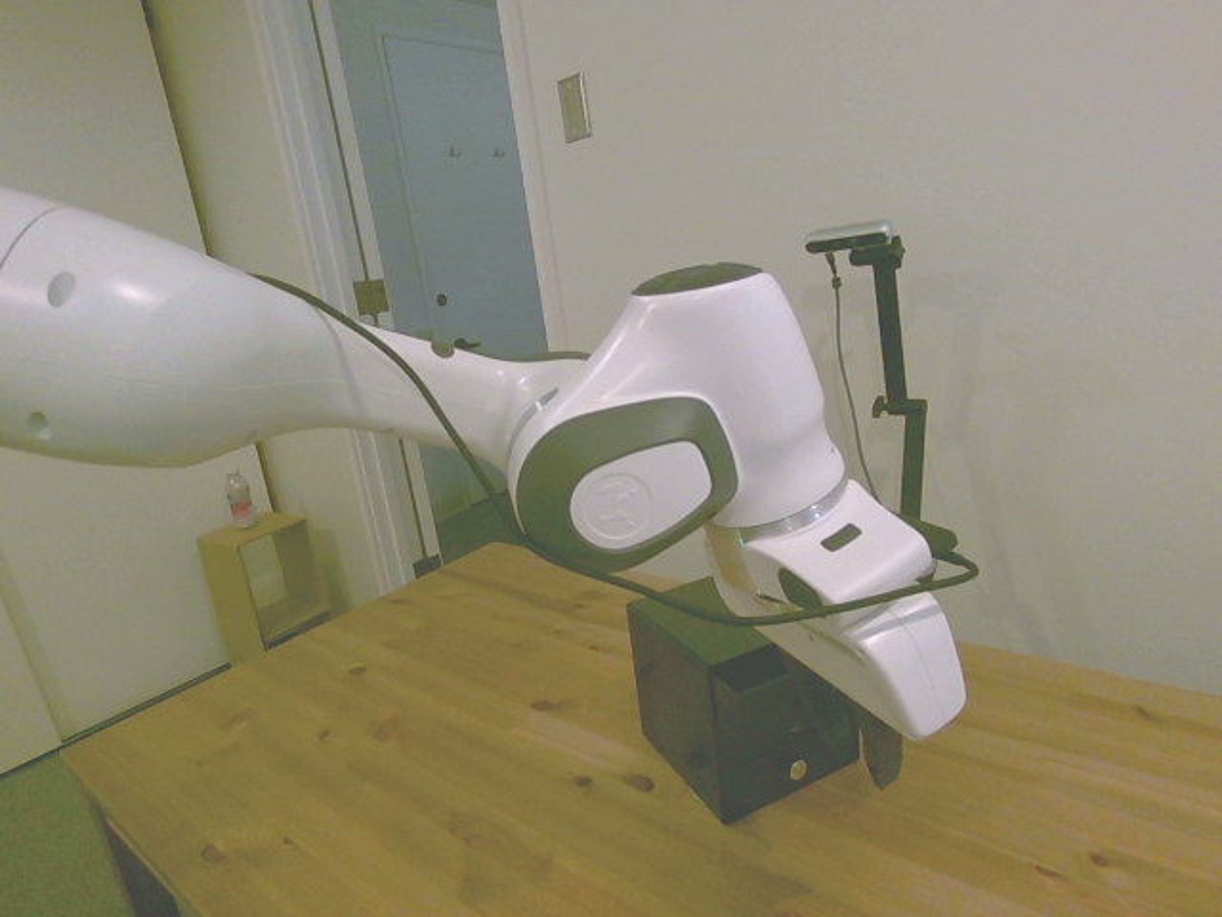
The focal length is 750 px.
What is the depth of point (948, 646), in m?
0.371
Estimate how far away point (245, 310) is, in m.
0.339
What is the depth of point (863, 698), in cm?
41.0
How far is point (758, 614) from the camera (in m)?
0.494
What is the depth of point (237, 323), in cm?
33.3
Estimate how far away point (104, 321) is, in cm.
29.4
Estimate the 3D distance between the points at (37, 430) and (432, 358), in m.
0.194
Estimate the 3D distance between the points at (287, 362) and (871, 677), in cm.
33.6
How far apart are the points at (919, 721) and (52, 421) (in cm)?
40.7
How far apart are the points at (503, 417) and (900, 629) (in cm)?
24.8
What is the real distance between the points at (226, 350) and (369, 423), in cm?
11.8
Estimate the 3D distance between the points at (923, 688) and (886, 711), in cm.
3.4
